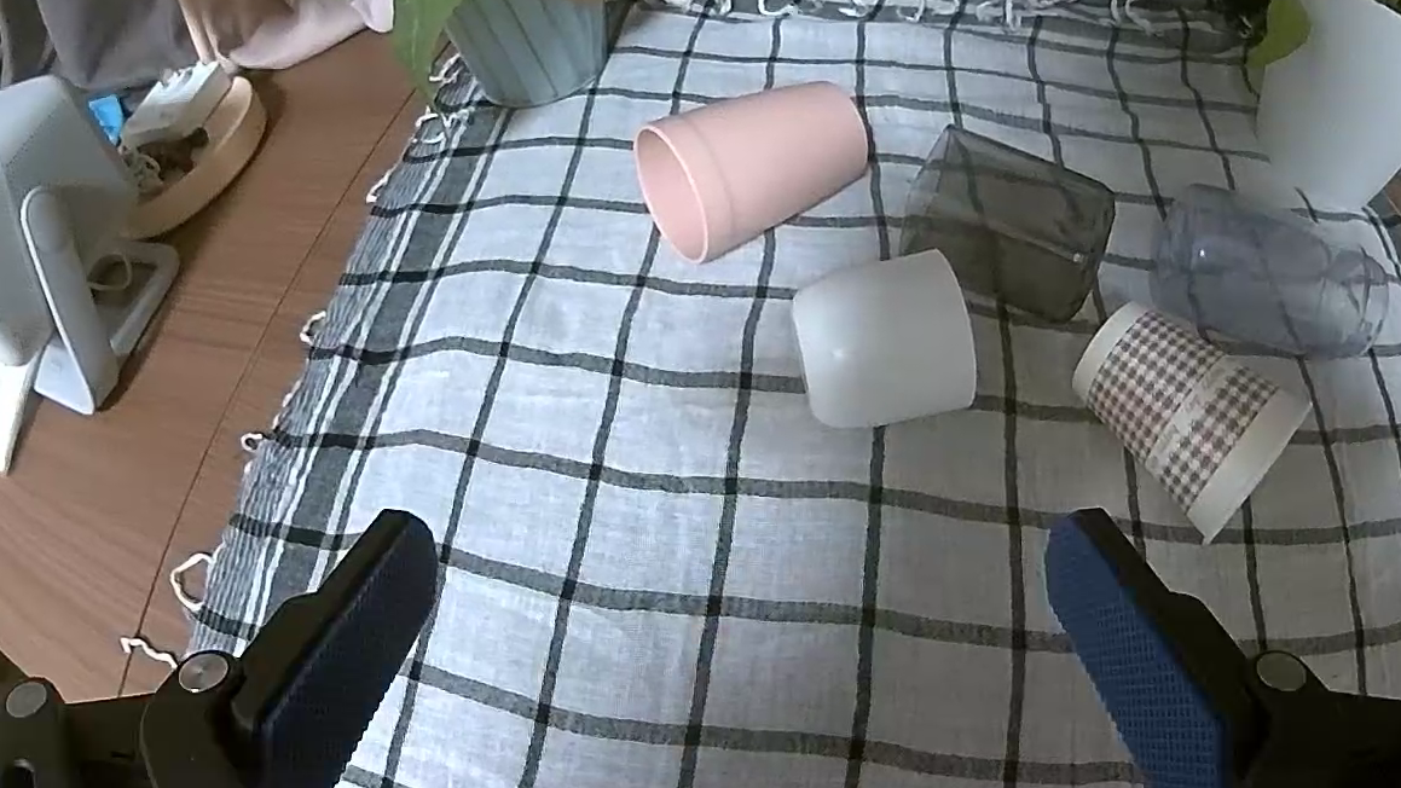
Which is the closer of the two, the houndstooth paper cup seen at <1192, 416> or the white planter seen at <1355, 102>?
I'd say the houndstooth paper cup.
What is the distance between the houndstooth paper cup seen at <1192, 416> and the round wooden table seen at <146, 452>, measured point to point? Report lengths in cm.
~53.9 centimeters
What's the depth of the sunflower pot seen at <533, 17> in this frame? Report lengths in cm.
I'd estimate 42.1 centimeters.
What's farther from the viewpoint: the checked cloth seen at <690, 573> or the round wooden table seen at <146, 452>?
The round wooden table, by depth.
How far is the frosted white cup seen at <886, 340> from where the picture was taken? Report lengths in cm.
Close to 27.7 centimeters.
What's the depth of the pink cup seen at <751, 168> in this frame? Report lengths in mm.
Around 344 millimeters.
